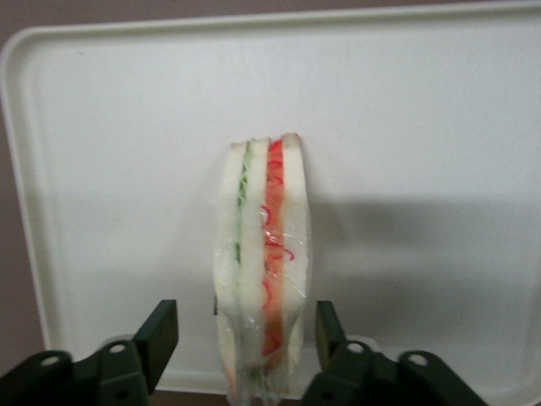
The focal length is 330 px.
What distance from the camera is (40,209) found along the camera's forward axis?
24.9 centimetres

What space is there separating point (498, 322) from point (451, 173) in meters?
0.112

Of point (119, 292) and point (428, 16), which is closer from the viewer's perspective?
point (428, 16)

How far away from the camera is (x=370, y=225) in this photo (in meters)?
0.224

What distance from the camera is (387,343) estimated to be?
0.240m

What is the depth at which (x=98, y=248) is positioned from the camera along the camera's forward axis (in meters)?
0.250

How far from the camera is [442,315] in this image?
231mm

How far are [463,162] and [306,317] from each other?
0.496 ft

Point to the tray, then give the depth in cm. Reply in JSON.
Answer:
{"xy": [423, 128], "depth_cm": 20.8}

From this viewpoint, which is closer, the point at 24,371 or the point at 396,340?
the point at 24,371

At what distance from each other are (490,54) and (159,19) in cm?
20.8

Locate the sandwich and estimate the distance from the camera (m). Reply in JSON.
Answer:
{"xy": [263, 263], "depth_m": 0.164}

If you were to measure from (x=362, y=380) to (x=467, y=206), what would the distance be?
0.166 metres

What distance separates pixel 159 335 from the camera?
5.16 inches

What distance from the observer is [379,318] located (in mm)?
237

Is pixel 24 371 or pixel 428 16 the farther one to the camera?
pixel 428 16

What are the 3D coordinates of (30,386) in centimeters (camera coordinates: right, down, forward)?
(-6.8, 5.1, 9.3)

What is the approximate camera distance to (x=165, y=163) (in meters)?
0.231

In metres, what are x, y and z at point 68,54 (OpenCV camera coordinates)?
(-0.139, -0.104, 0.222)
